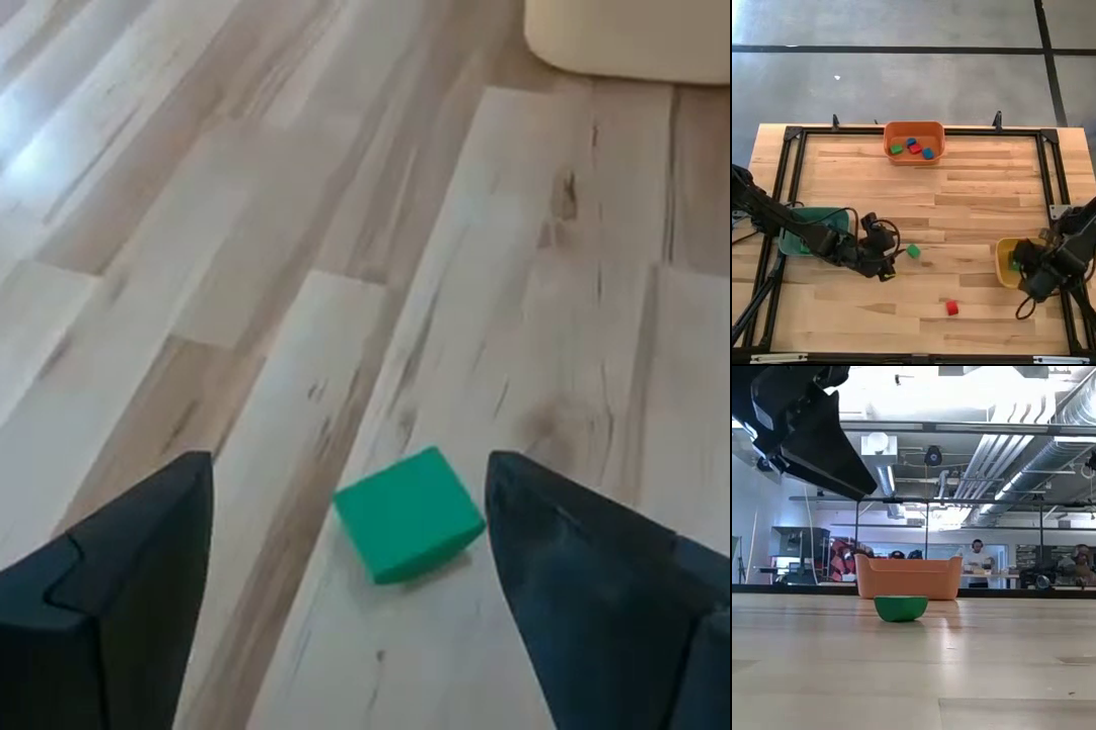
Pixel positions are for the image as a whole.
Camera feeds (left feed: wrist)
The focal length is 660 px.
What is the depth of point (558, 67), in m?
0.334
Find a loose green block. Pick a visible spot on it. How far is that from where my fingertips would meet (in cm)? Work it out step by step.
Where the fingertips would meet: at (356, 486), depth ≈ 11.0 cm
Loose green block: at (410, 513), depth ≈ 19.9 cm
Ahead = object depth - fingertip depth = 19.9 - 11.0 = 8.9 cm
Right of the fingertips ≈ 2.4 cm
Down from the fingertips ≈ 2.4 cm
Total distance = √(ahead² + right² + down²) = √(8.9² + 2.4² + 2.4²) = 9.5 cm
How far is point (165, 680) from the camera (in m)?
0.081
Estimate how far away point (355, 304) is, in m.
0.266
